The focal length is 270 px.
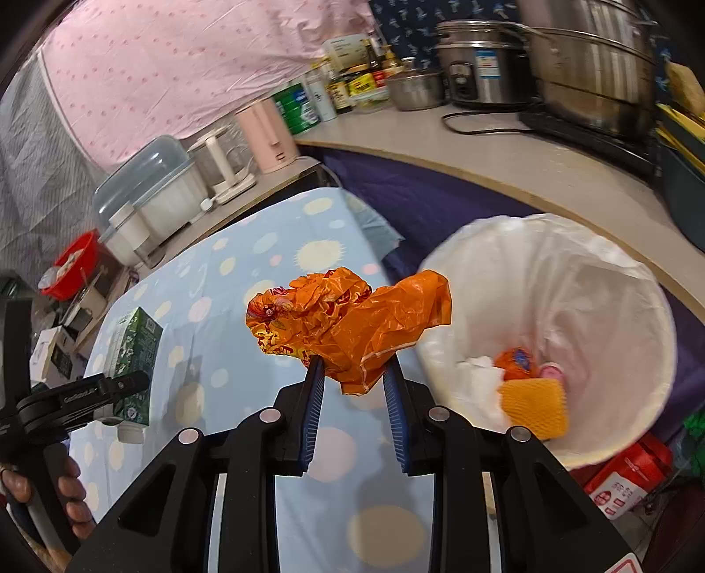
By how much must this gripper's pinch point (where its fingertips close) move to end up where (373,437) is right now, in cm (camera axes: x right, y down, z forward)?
(1.4, 7.2, 6.0)

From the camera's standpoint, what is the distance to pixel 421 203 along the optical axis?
599mm

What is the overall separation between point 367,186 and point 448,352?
663 mm

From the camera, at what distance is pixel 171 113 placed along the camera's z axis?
2.040 feet

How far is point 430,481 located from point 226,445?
6.09 inches

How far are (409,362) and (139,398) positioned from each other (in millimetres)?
242

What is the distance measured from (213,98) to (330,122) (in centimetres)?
44.7

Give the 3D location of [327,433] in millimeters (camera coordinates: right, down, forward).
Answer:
(-22, 110, 199)

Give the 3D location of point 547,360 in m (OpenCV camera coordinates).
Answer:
(0.294, 0.097, 0.331)

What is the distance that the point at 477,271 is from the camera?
0.895 feet

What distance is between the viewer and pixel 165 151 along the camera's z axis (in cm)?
60.3

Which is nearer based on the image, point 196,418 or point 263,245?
point 196,418

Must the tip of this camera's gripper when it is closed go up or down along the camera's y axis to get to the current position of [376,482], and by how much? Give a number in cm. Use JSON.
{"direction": "down", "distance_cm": 9.9}

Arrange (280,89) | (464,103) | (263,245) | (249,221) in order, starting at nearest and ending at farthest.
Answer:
(263,245)
(249,221)
(464,103)
(280,89)

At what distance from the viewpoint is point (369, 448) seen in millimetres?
185

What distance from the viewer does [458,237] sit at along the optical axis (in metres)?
0.249

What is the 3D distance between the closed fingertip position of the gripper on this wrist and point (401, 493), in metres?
0.111

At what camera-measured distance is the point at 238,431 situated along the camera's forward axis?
0.068 m

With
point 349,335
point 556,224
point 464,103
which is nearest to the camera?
point 349,335

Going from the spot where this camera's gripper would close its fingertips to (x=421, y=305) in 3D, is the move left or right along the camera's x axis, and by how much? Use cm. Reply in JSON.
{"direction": "right", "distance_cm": 2.4}

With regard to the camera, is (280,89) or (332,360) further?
(280,89)

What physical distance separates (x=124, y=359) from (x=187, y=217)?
684mm

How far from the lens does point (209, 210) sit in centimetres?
74.8

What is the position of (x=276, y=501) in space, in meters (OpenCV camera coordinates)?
(-0.062, 0.164, 0.166)

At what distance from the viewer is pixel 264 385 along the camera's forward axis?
0.799 ft

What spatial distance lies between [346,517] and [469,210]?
0.514 m
